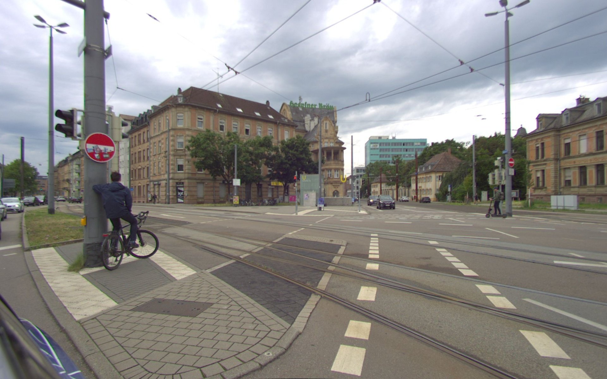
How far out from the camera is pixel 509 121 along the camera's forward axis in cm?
2134

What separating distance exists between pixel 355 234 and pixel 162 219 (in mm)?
13180

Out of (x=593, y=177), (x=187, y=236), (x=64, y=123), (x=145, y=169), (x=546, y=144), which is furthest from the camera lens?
(x=145, y=169)

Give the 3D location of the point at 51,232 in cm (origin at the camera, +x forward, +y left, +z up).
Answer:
(1147, 899, -156)

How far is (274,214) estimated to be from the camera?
86.3 ft

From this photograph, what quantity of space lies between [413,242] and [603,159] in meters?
45.0

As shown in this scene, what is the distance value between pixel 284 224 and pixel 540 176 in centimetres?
4997

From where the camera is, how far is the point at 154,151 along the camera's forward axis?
2209 inches

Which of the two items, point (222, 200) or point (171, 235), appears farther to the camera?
point (222, 200)

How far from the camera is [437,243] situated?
967 centimetres

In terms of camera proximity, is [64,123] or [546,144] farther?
[546,144]

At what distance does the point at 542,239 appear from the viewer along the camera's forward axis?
10.2 metres

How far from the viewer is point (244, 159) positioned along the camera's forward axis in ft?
151

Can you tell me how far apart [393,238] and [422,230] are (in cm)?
297

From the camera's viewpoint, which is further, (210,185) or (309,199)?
(210,185)

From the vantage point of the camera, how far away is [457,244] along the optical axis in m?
9.21

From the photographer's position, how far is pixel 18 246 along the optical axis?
8.96m

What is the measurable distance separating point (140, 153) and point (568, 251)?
65040 mm

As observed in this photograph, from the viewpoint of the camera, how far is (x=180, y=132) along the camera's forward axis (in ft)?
162

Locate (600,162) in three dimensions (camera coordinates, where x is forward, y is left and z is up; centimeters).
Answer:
(3962, -3786, 320)

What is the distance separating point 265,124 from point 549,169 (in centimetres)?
4660

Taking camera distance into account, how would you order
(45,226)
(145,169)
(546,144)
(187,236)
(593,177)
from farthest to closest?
(145,169)
(546,144)
(593,177)
(45,226)
(187,236)

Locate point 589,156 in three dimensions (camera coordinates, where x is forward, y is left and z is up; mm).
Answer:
(40794, -37639, 4070)
